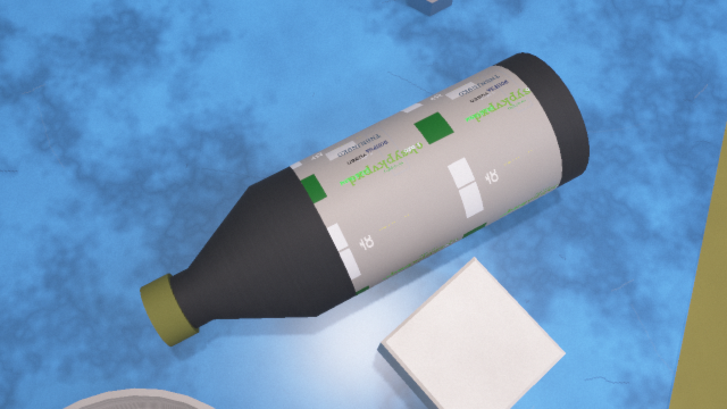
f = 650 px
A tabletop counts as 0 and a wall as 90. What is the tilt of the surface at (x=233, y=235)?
36°

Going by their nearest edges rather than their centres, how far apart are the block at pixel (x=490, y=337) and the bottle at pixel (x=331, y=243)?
1.2 cm

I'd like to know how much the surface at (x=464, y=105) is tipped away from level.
25°

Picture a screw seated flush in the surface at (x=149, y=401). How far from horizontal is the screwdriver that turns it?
27°

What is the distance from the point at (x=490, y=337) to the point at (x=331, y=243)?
7.6 cm

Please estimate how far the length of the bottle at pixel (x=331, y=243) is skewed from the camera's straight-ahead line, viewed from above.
60°

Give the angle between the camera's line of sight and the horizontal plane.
74°

